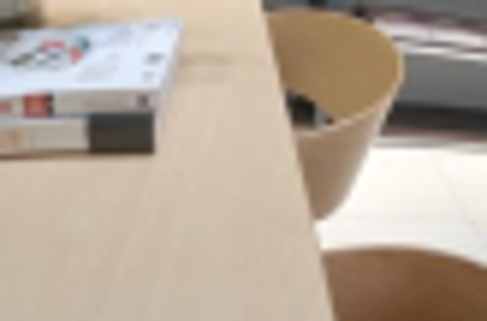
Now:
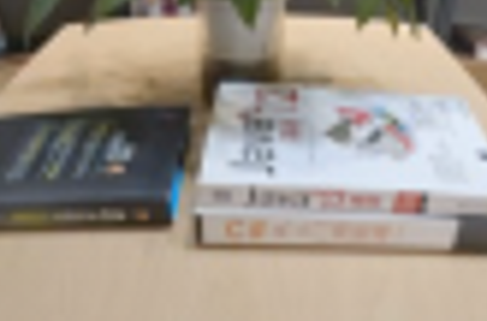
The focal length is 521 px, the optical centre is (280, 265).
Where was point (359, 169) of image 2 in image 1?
[7, 83]
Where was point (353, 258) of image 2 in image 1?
out of view
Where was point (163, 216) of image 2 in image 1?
out of view
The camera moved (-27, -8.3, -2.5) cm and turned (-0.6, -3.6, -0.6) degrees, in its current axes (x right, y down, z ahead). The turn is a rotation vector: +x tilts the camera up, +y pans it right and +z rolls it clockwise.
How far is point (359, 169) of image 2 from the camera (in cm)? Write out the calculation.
Match in image 1: (7, 83)
Lens distortion: too large to triangulate
Depth by eye: about 41.7 cm
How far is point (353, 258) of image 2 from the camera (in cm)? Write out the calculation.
Match in image 1: out of view, so can't triangulate
Depth by eye: about 41.4 cm
